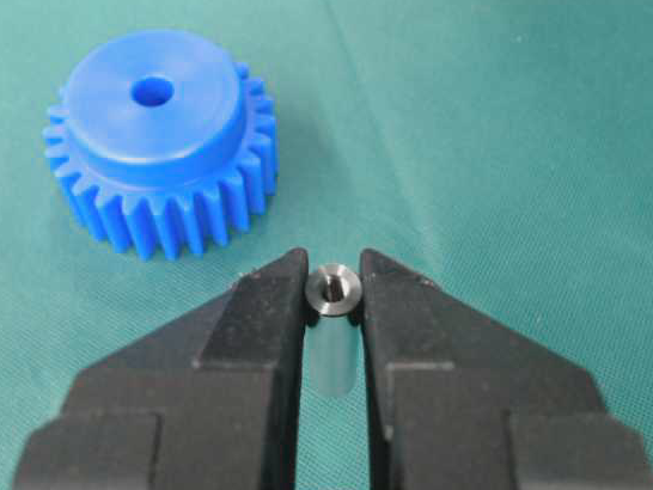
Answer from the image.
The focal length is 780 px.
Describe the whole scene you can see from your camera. A blue toothed gear with a hole in its centre sits on a green, fabric-like surface at the upper left. At the bottom, your two dark gripper fingers are close together, with a small silvery metal cylinder that has a hole in its end between their tips.
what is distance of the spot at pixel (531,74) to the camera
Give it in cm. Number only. 32.5
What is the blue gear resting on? The blue gear is resting on a green fabric-like surface.
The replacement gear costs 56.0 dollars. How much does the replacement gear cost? 56.0 dollars
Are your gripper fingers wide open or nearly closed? Nearly closed
